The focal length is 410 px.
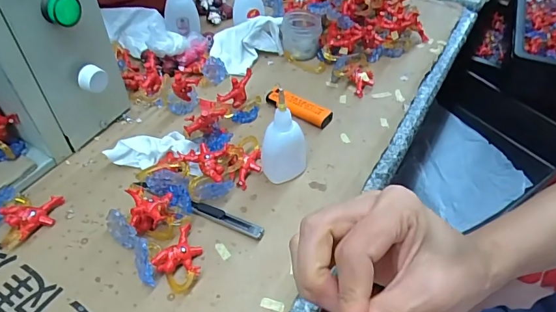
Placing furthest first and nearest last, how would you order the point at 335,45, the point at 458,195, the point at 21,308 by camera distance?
the point at 458,195
the point at 335,45
the point at 21,308

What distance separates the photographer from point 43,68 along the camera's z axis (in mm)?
375

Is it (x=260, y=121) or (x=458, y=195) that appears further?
(x=458, y=195)

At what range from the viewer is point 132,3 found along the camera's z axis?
567mm

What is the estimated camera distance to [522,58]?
2.366 ft

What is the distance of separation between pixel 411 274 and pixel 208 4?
57.0cm

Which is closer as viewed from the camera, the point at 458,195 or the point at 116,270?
the point at 116,270

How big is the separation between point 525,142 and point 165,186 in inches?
30.89

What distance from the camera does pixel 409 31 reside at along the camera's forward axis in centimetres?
59.1

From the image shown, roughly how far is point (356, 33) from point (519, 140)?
530mm

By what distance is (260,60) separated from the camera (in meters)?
0.564

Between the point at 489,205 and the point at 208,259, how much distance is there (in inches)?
22.15

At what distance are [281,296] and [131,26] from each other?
1.424 ft

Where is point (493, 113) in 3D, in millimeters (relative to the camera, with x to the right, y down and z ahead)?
(436, -86, 826)

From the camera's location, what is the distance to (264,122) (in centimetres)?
47.9

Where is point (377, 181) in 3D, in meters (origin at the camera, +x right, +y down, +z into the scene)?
(0.103, 0.027, 0.423)

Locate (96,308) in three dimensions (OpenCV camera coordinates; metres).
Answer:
(-0.142, 0.119, 0.321)

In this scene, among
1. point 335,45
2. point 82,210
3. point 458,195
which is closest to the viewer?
point 82,210

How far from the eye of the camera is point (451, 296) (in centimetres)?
19.8

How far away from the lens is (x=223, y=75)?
1.757 feet

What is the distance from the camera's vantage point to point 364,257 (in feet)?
0.612

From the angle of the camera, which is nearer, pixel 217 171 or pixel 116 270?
pixel 116 270

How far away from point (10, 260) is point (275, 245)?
0.226 m
